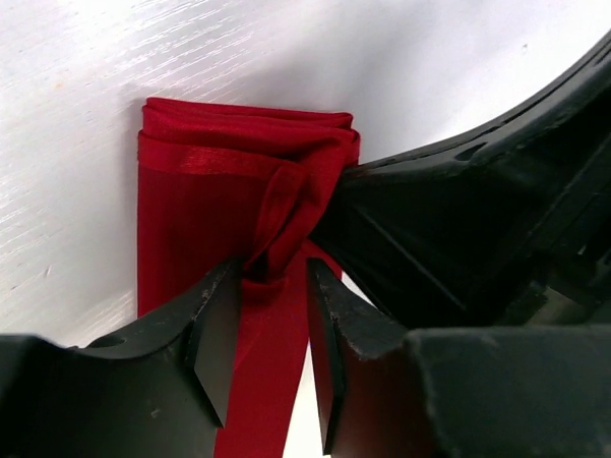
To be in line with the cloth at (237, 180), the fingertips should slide 1.1 centimeters left.
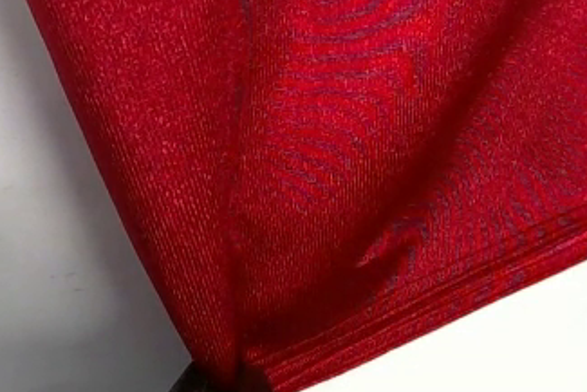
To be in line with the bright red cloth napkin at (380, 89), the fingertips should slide 2.8 centimeters right.
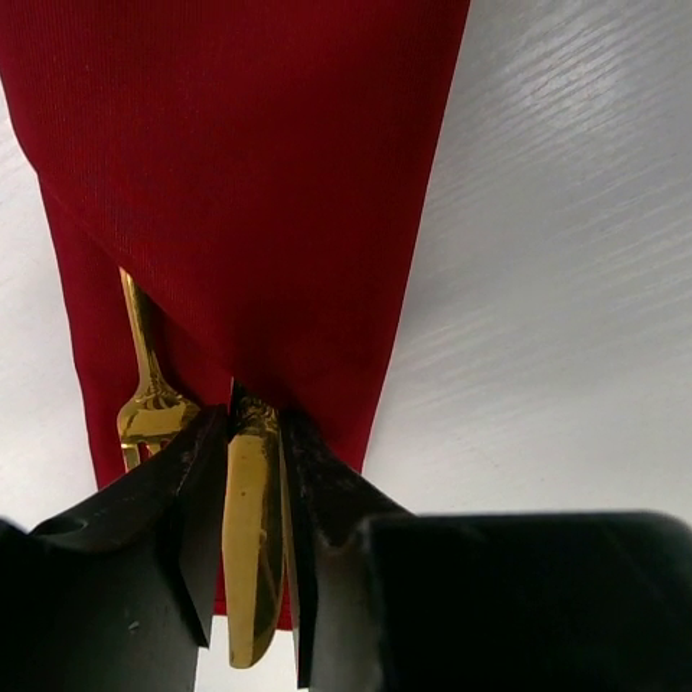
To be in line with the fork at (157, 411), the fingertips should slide 2.5 centimeters left.
